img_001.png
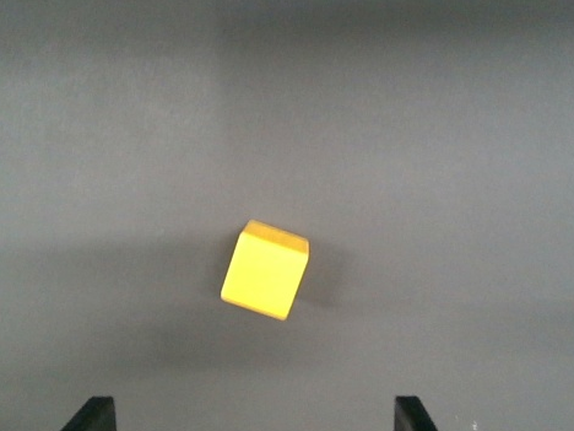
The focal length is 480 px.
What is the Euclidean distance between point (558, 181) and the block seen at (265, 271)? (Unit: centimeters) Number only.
23.0

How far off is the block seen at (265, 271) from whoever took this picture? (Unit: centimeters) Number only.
32.8

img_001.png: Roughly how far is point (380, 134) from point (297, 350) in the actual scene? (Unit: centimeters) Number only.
18.4

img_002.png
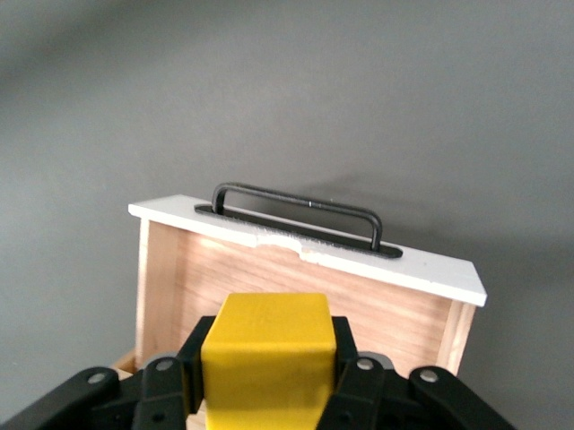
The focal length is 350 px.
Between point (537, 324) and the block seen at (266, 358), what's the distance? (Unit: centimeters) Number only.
40.6

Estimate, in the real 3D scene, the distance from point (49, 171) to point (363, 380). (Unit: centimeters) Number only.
65.4

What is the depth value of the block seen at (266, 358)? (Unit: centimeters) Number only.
12.6

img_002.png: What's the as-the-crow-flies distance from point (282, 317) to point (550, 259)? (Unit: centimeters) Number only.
36.8

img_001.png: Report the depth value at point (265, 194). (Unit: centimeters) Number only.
36.7

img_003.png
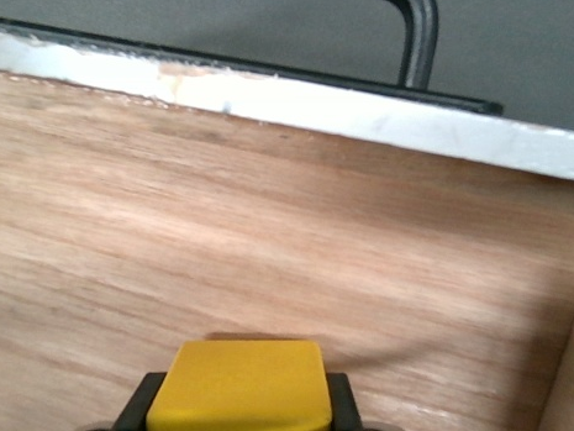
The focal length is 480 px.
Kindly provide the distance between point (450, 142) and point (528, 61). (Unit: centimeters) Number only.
18.7

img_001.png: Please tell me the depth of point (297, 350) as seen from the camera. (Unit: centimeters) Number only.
38.6

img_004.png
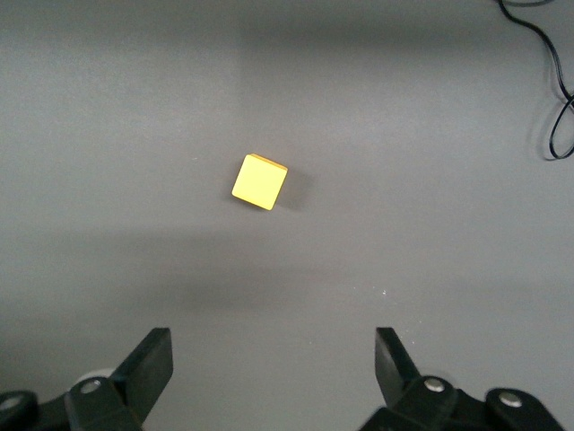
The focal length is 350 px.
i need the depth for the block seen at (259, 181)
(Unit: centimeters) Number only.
40.1

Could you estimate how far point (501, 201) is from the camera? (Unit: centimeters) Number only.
45.1

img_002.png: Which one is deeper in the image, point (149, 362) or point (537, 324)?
point (537, 324)

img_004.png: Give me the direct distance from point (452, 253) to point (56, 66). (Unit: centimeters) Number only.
56.0

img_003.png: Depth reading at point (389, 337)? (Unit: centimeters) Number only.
17.6

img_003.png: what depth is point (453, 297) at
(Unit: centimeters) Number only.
17.1

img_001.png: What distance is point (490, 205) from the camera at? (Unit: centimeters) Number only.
36.4

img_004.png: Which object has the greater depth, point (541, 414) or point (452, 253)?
point (452, 253)

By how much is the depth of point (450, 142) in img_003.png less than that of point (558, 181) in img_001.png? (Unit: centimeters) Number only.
26.3

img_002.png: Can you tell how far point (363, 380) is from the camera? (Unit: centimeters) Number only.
10.5

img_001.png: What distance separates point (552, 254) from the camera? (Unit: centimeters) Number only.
36.7

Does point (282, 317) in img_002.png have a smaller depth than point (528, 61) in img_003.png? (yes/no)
Yes.

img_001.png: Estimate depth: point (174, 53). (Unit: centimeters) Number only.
35.5

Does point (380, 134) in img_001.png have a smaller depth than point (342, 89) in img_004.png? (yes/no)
Yes.

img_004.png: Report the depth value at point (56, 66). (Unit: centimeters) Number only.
42.4

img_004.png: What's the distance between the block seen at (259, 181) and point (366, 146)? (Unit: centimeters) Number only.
14.6

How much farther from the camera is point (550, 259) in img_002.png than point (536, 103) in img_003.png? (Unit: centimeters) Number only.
12.4

